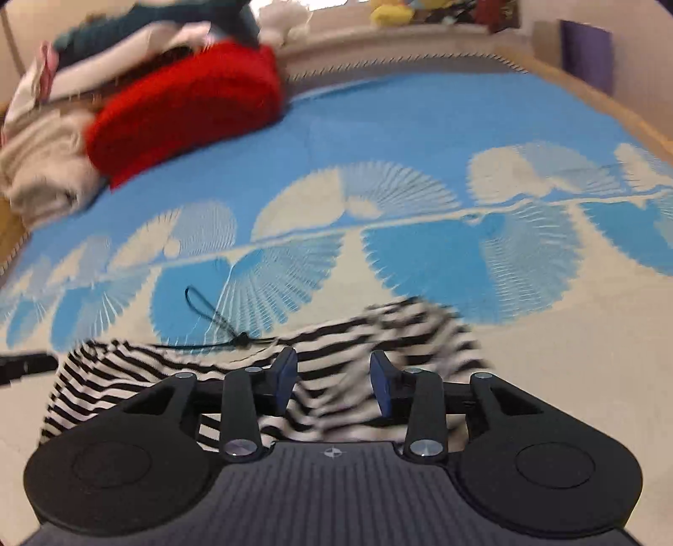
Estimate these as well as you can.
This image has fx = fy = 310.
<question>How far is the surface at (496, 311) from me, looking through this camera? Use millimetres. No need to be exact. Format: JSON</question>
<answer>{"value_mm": 251}</answer>
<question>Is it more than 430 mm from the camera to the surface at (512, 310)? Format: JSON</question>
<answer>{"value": false}</answer>
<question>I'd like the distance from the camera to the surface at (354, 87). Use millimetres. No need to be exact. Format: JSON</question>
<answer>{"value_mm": 782}</answer>
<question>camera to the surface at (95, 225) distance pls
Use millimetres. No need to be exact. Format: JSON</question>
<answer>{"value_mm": 623}</answer>
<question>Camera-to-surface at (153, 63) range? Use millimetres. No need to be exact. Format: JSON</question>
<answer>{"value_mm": 606}</answer>
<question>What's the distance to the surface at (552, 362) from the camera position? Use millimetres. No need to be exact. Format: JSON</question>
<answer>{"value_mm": 204}</answer>
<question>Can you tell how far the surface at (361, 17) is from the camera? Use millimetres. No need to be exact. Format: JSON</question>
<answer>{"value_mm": 1060}</answer>
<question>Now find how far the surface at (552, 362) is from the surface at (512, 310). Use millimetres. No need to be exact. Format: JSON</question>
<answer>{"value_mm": 60}</answer>
